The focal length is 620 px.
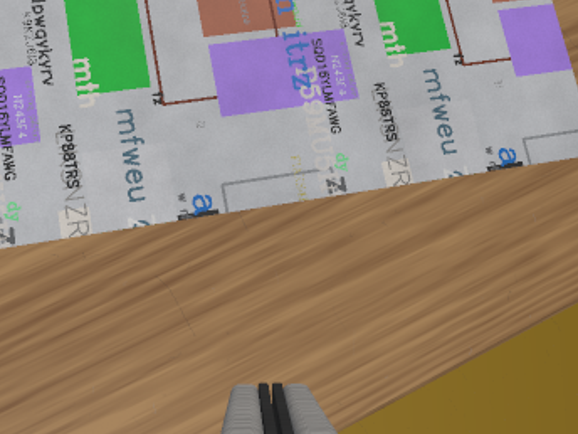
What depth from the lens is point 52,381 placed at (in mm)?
221

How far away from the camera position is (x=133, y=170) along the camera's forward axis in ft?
0.79

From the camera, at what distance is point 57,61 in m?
0.24

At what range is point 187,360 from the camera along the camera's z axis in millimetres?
233

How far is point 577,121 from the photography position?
0.937 feet

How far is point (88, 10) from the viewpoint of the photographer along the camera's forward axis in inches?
9.74

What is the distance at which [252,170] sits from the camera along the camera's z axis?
0.25m
